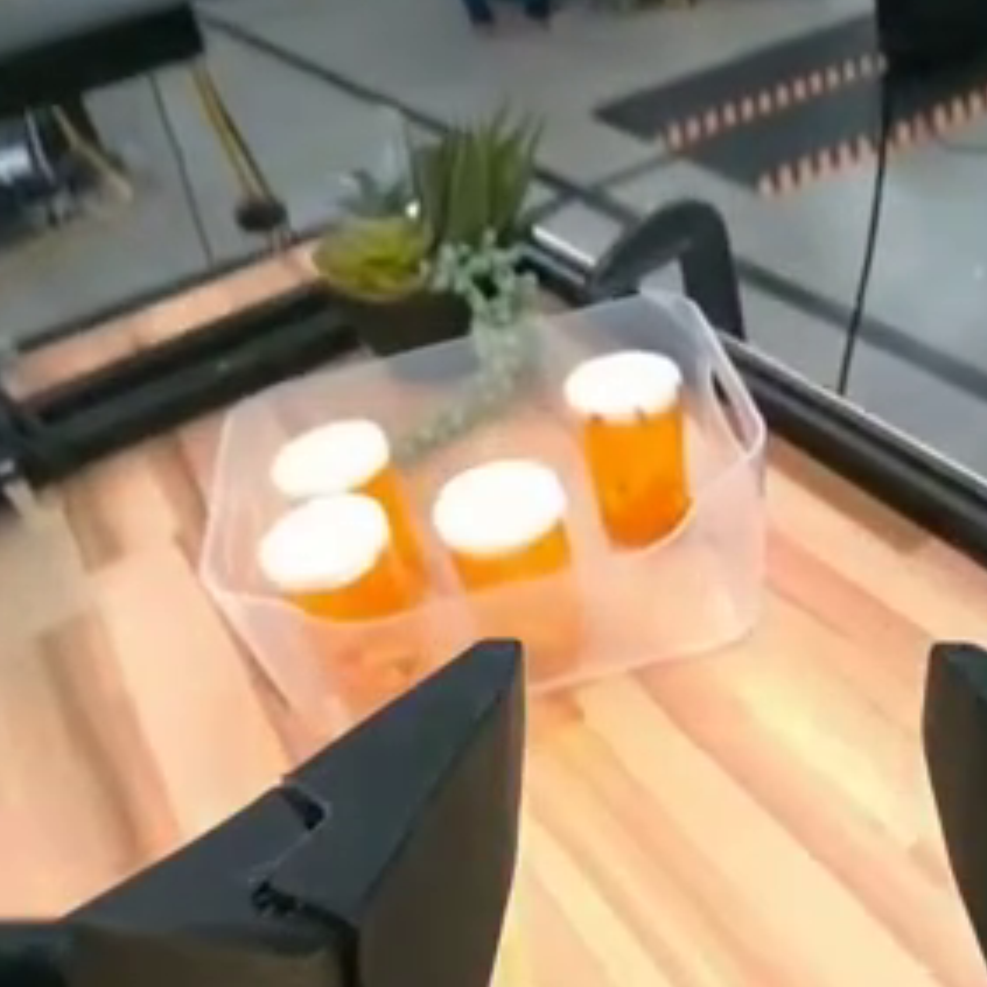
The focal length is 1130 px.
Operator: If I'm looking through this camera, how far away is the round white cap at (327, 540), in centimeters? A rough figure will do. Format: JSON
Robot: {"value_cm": 40}
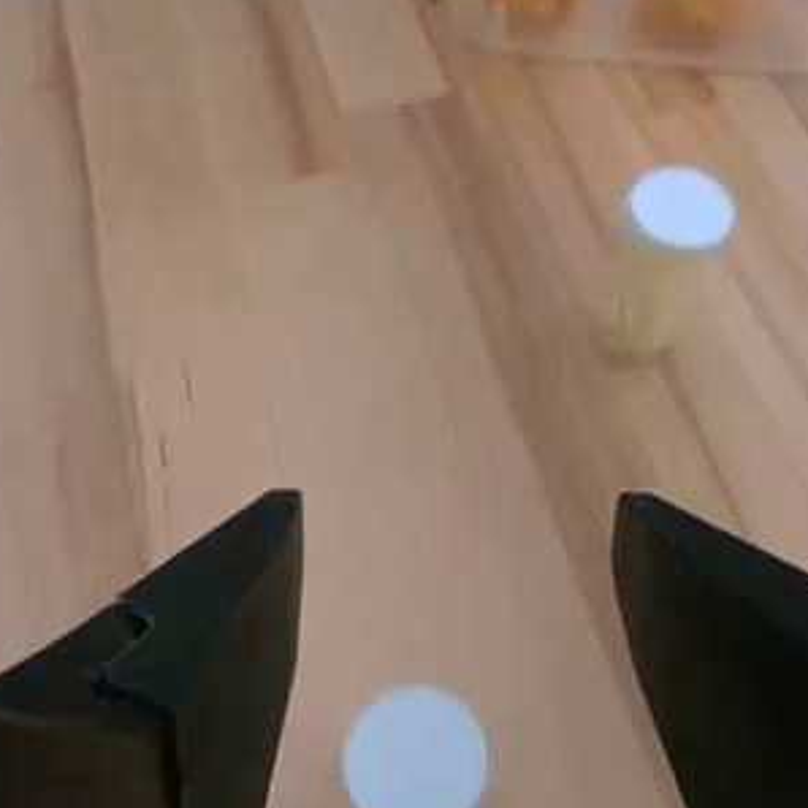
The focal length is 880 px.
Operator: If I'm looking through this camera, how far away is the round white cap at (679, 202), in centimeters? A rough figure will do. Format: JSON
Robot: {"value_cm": 22}
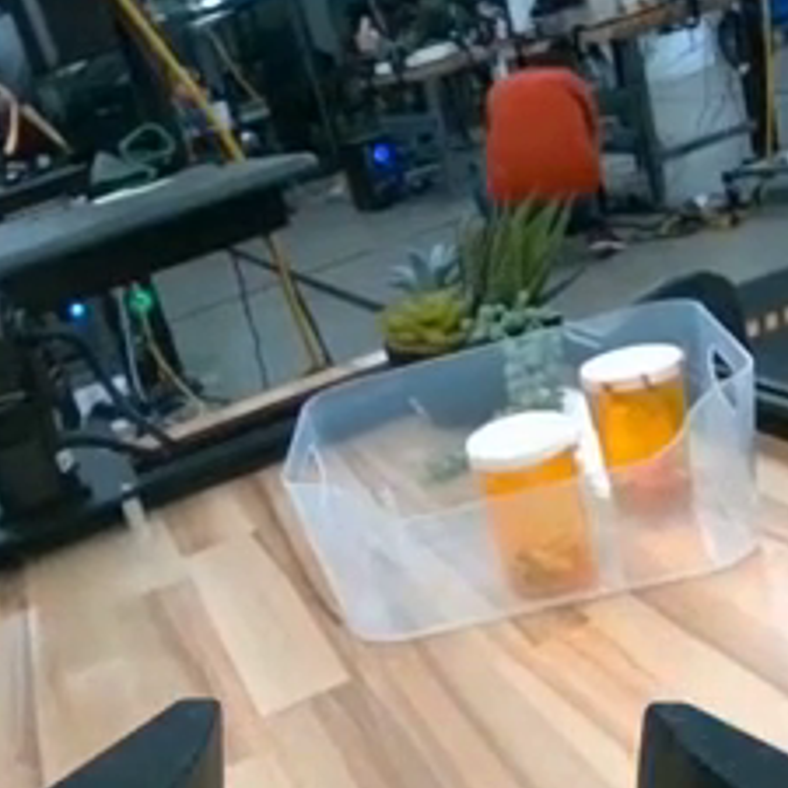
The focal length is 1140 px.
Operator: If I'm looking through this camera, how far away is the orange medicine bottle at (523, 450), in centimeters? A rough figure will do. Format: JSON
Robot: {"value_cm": 47}
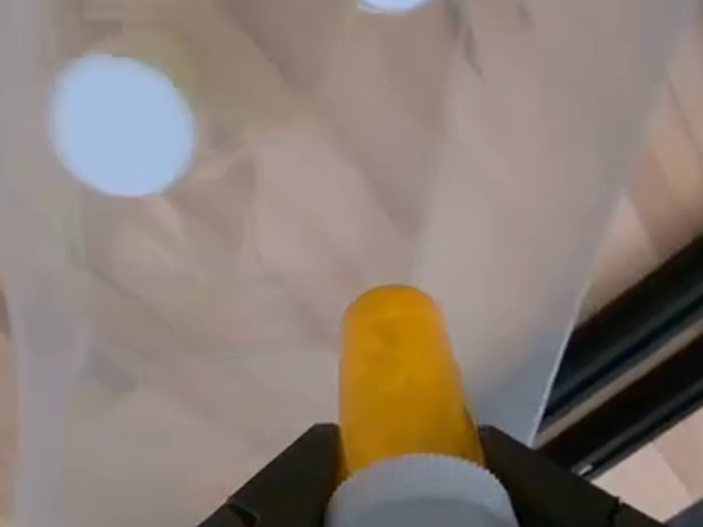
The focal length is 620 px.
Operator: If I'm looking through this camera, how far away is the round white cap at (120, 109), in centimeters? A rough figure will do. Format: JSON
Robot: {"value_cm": 12}
